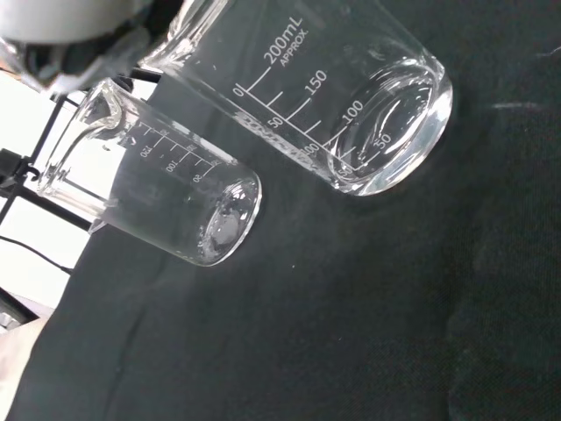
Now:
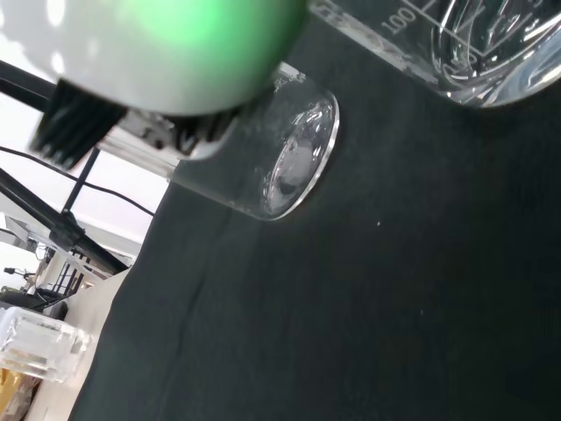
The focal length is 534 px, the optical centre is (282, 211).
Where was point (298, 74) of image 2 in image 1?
[232, 160]
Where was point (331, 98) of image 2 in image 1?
[255, 177]
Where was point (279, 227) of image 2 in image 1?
[213, 271]
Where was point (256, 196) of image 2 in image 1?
[193, 246]
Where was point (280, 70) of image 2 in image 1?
[217, 154]
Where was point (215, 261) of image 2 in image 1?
[152, 301]
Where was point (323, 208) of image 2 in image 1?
[251, 256]
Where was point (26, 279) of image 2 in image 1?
out of view
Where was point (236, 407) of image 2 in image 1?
[183, 405]
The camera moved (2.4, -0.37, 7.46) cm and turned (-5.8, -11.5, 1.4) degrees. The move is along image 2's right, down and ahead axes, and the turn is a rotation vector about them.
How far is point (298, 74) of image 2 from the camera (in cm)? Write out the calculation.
Match in image 1: (232, 160)
Lens distortion: small
Without the rotation = (232, 160) rotated by (5.8, 11.5, -1.4) degrees = (338, 104)
Parallax in x = 338 − 298 = 40 px
Pixels from centre = 338 − 282 = 56 px
Depth = (focal length × move right − pixels from centre × move ahead) / parallax = (534 × 2.4 − 56 × 7.46) / 40 = (1281.6 − 417.76) / 40 = 863.84 / 40 = 21.6 cm
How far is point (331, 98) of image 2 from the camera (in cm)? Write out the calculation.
Match in image 1: (255, 177)
Lens distortion: small
Without the rotation = (255, 177) rotated by (5.8, 11.5, -1.4) degrees = (362, 121)
Parallax in x = 362 − 331 = 31 px
Pixels from centre = 362 − 282 = 80 px
Depth = (focal length × move right − pixels from centre × move ahead) / parallax = (534 × 2.4 − 80 × 7.46) / 31 = (1281.6 − 596.8) / 31 = 684.8 / 31 = 22.1 cm
